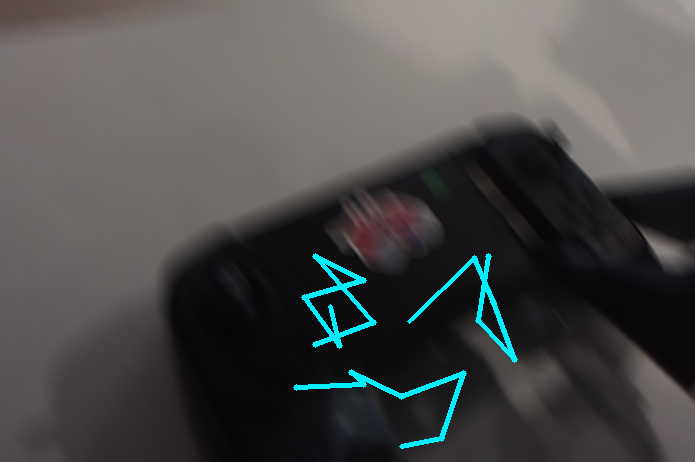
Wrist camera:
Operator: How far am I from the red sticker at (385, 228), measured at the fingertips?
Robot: 19.8 cm
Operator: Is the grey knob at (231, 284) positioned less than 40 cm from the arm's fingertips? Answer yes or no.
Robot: yes
